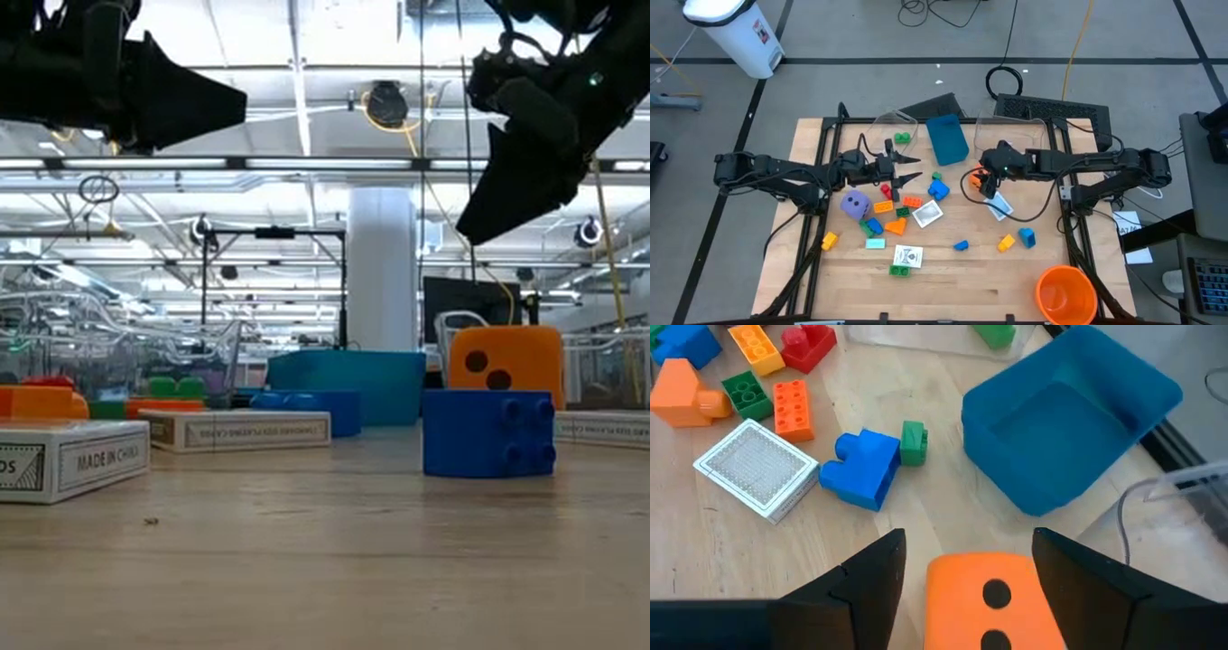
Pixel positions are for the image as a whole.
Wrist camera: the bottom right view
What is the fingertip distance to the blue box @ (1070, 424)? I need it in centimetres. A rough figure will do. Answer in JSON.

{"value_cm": 28}

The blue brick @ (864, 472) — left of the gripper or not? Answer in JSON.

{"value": true}

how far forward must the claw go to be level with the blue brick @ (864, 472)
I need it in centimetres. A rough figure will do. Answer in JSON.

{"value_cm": 15}

